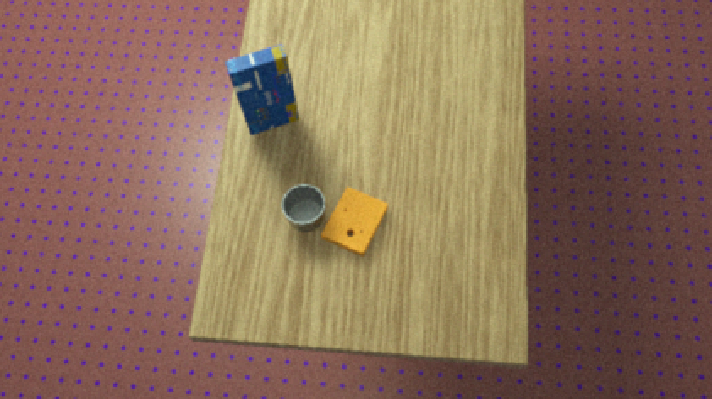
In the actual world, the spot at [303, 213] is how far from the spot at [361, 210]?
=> 100 mm.
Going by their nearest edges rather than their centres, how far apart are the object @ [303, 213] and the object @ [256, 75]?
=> 155 mm.
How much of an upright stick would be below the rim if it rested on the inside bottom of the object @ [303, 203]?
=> 44 mm.
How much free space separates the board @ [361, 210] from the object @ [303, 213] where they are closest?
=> 9 mm.
